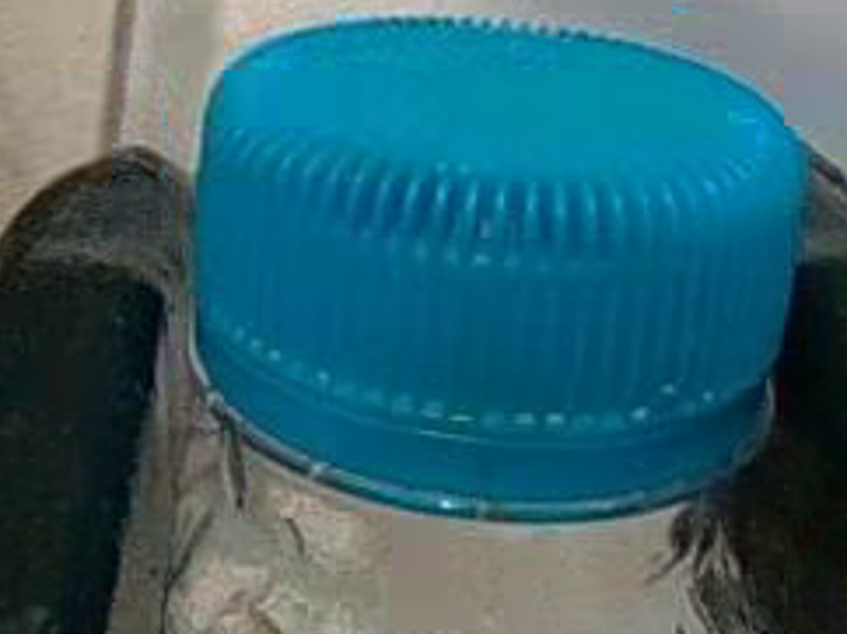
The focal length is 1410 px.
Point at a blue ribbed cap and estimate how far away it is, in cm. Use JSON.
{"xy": [495, 250], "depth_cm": 6.1}
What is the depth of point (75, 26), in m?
0.538
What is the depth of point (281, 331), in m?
0.067
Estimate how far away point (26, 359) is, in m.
0.067
